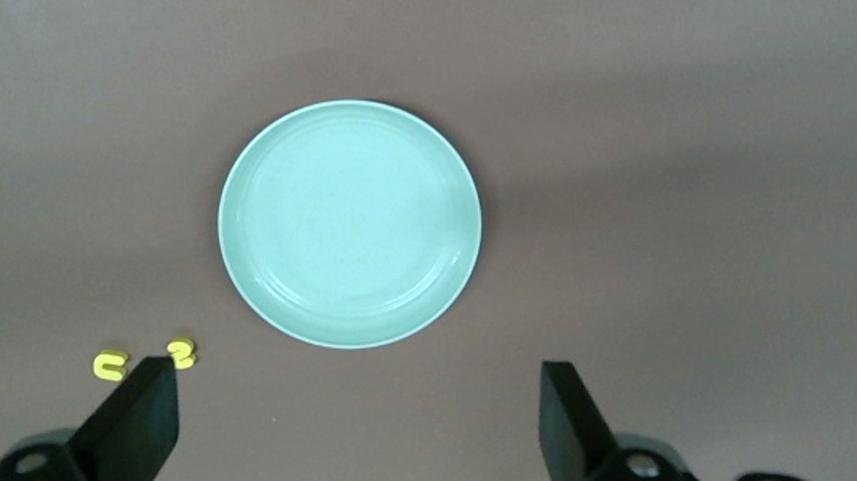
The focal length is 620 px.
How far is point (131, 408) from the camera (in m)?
0.124
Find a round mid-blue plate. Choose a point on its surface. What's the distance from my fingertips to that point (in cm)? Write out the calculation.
Where the fingertips would meet: pixel (364, 374), depth: about 16.4 cm
Round mid-blue plate: pixel (349, 219), depth: about 48.7 cm
Forward = object depth - fingertip depth = 48.7 - 16.4 = 32.3 cm
Right of the fingertips: about -3.3 cm
Down from the fingertips: about -0.5 cm
Total distance = sqrt(forward^2 + right^2 + down^2) = sqrt(32.3^2 + (-3.3)^2 + (-0.5)^2) = 32.5 cm
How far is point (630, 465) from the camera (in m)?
0.104
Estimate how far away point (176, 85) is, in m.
0.464
